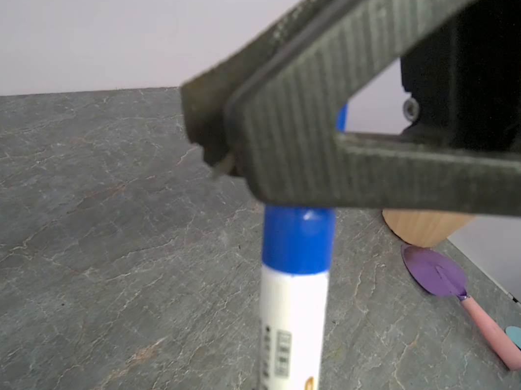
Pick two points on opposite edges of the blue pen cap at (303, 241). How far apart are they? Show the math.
Real size ≈ 1.2 cm
Endpoints: (263, 239), (332, 243)
Size in the image = √((332 - 263)² + (243 - 239)²) = 69 px
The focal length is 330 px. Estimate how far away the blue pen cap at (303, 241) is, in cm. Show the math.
Depth = focal length × real size / size in the image = 330 × 1.2 / 69 = 5.7 cm
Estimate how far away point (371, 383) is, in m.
0.36
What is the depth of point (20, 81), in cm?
46.7
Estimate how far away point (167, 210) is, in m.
0.42
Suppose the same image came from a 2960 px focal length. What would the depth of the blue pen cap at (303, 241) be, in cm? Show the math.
Depth = focal length × real size / size in the image = 2960 × 1.2 / 69 = 51.5 cm
